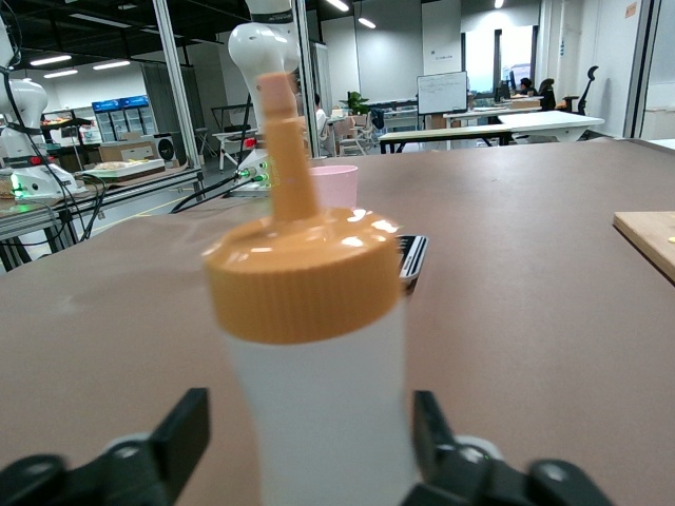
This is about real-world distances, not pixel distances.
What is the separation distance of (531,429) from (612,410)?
5.5 cm

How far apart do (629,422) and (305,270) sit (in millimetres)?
244

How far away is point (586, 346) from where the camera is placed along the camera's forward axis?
312 mm

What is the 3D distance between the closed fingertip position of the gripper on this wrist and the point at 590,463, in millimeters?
160

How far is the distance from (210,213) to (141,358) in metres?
0.58

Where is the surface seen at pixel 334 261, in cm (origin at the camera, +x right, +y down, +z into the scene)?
(-0.1, 0.2, 10.1)

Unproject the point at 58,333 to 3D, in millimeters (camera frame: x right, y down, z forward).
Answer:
(-290, 81, 416)

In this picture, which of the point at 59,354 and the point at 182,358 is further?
the point at 59,354

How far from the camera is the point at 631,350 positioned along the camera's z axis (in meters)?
0.30

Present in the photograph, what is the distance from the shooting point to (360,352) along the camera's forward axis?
3.67 inches

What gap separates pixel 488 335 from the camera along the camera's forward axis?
1.112 ft

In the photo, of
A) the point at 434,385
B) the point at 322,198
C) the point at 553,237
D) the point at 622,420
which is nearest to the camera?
the point at 622,420

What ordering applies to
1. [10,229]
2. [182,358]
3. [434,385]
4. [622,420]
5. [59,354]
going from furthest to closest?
[10,229], [59,354], [182,358], [434,385], [622,420]

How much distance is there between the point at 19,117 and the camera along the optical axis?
136.1cm

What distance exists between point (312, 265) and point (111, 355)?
1.128ft

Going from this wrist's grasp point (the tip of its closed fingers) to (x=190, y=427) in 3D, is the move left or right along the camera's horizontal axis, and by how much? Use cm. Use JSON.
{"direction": "left", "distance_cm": 3.8}

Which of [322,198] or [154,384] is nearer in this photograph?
[154,384]

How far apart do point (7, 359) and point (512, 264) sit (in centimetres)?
52.8

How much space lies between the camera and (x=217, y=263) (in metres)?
0.12

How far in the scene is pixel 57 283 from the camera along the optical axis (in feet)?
1.85

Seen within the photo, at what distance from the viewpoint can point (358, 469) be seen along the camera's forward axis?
10.9cm

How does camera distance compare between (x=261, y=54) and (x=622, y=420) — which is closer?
(x=622, y=420)

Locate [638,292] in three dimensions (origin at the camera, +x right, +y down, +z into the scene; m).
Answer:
(0.282, 0.036, 0.382)

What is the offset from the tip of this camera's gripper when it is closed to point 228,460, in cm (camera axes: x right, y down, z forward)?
(-5.5, 6.2, 7.7)

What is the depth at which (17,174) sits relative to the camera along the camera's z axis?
4.610 ft

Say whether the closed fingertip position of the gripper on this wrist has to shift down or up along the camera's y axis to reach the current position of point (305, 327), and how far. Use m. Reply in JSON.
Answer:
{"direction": "up", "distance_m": 0.040}

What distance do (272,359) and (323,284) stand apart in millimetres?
29
